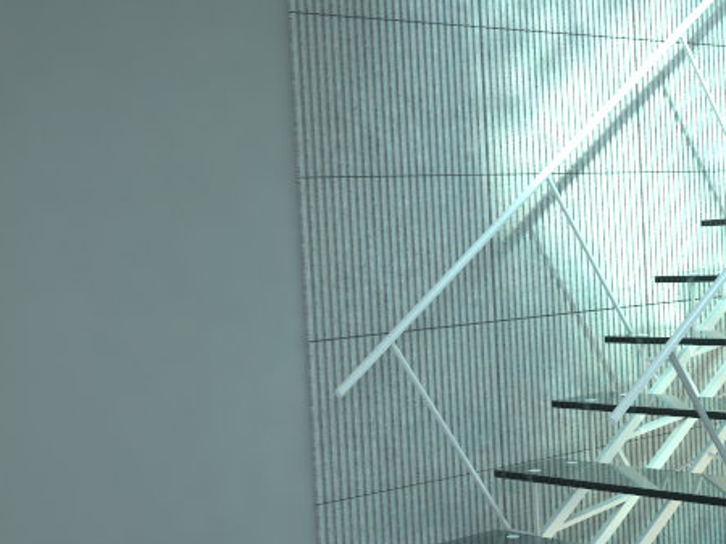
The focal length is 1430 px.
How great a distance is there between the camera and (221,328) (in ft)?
11.1

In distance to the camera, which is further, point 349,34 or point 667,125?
point 667,125

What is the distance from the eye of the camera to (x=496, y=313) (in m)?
3.94

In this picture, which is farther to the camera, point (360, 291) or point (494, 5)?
point (494, 5)

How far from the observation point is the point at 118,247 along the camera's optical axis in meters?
3.20

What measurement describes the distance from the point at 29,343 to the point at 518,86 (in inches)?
64.4

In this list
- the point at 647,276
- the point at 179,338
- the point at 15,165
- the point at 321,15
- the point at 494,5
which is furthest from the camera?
the point at 647,276

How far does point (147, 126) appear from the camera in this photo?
3.25 metres

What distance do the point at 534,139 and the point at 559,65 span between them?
0.81ft

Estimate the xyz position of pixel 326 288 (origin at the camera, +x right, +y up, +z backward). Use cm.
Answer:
(-9, -4, -356)

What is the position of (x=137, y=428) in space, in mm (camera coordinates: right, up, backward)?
(-507, -353, -3220)

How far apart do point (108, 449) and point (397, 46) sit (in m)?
1.30

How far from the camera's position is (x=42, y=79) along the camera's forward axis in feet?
10.1

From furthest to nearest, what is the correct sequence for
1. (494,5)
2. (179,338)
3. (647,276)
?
(647,276) > (494,5) > (179,338)

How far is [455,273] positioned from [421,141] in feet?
1.21

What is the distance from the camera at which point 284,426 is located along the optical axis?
348 cm

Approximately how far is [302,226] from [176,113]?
43 cm

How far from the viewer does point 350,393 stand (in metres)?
3.61

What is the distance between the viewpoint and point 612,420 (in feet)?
9.14

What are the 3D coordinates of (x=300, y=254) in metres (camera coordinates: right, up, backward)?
(-0.15, 0.04, -3.52)

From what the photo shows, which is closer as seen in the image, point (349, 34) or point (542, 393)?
point (349, 34)

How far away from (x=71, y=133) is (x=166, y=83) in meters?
0.28

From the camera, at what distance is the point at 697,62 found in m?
4.54
